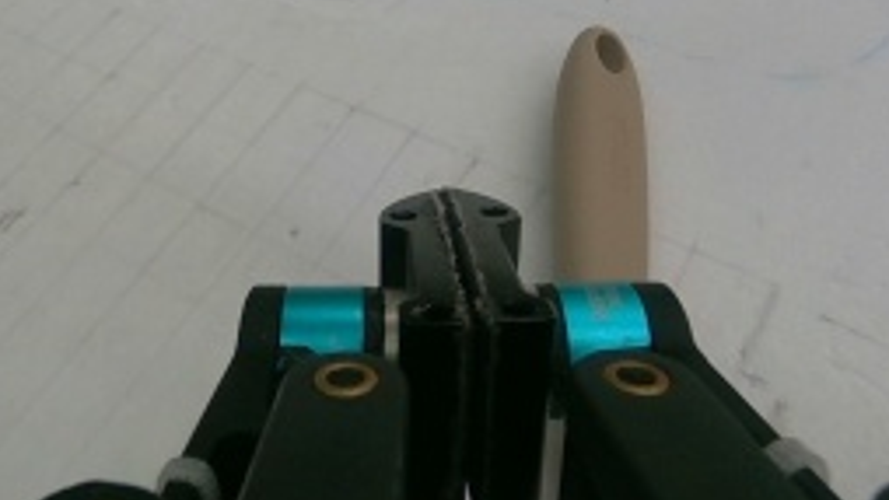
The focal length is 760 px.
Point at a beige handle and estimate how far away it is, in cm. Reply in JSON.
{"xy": [596, 99], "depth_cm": 18.7}
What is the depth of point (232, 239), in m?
0.200
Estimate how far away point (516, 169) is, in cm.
19.9
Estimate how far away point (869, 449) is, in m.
0.152
